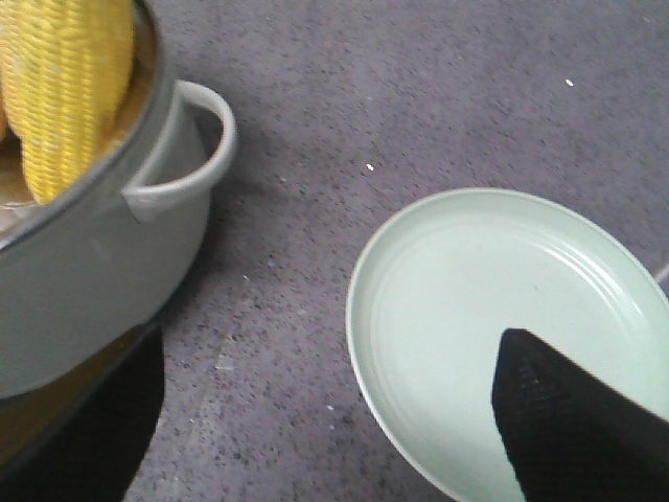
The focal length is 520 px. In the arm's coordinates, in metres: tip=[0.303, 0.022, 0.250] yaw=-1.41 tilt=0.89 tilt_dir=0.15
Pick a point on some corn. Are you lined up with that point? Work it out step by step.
Corn: at (66, 49)
Where the gripper would land if lowered vertically: (326, 464)
Error right in the image ~ -0.115 m
Error up in the image ~ 0.141 m
Image right, in the arm's axes = (cos(yaw), sin(yaw)) = (cos(-1.41), sin(-1.41)) = (0.160, -0.987)
Image up, in the arm's axes = (-sin(yaw), cos(yaw)) = (0.987, 0.160)
Move = error right * image right + error up * image up = -0.115 * (0.160, -0.987) + 0.141 * (0.987, 0.160) = (0.121, 0.136) m
Goal = tip + move = (0.303, 0.022) + (0.121, 0.136) = (0.424, 0.158) m
Distance to move = sqrt(0.121**2 + 0.136**2) = 0.182 m
Lined up (within 0.02 m)? 0.182 >= 0.02, so no
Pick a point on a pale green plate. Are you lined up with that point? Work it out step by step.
Pale green plate: at (473, 264)
Where the gripper would land if lowered vertically: (326, 464)
Error right in the image ~ 0.093 m
Error up in the image ~ 0.122 m
Image right, in the arm's axes = (cos(yaw), sin(yaw)) = (cos(-1.41), sin(-1.41)) = (0.160, -0.987)
Image up, in the arm's axes = (-sin(yaw), cos(yaw)) = (0.987, 0.160)
Move = error right * image right + error up * image up = 0.093 * (0.160, -0.987) + 0.122 * (0.987, 0.160) = (0.135, -0.072) m
Goal = tip + move = (0.303, 0.022) + (0.135, -0.072) = (0.438, -0.050) m
Distance to move = sqrt(0.135**2 + (-0.072)**2) = 0.153 m
Lined up (within 0.02 m)? 0.153 >= 0.02, so no
